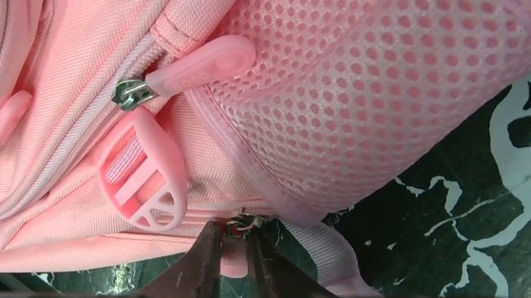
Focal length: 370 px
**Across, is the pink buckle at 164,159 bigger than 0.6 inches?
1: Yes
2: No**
1

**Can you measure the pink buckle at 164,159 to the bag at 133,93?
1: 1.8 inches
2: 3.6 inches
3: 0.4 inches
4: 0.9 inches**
4

